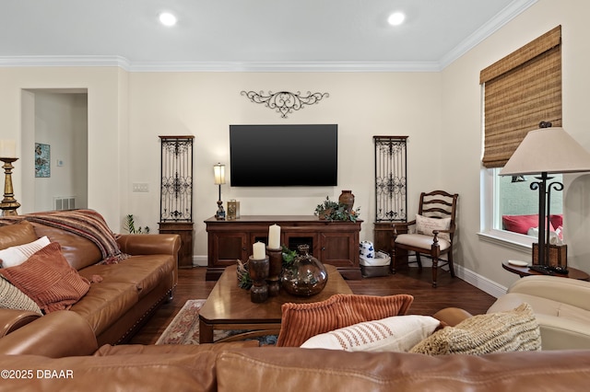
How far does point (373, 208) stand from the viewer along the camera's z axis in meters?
4.04

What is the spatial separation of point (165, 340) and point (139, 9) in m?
2.99

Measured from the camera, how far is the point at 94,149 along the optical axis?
3.78m

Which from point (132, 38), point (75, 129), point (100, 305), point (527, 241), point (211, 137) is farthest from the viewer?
point (75, 129)

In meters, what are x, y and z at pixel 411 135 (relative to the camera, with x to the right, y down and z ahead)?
(1.64, -0.85, 4.02)

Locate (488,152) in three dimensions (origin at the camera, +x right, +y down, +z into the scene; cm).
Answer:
(208, -47, 307)

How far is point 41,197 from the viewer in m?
4.19

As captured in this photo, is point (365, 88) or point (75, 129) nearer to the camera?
point (365, 88)

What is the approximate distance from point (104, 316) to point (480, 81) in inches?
158

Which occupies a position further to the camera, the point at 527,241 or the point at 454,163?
the point at 454,163

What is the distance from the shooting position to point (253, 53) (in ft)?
12.1

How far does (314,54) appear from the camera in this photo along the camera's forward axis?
3.72 metres

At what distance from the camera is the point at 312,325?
2.62 ft

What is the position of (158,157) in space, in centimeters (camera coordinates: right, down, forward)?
(-192, -54, 400)

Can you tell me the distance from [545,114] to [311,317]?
2.80 meters

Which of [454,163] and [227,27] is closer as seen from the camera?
[227,27]

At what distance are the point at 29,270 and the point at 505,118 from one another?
12.9 ft

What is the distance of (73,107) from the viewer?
4.70m

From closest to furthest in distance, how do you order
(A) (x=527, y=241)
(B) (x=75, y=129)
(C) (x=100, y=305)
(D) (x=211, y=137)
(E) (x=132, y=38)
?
(C) (x=100, y=305) → (A) (x=527, y=241) → (E) (x=132, y=38) → (D) (x=211, y=137) → (B) (x=75, y=129)

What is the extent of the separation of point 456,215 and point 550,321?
294 cm

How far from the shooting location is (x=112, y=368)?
506mm

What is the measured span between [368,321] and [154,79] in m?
4.29

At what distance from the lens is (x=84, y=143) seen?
4.81 meters
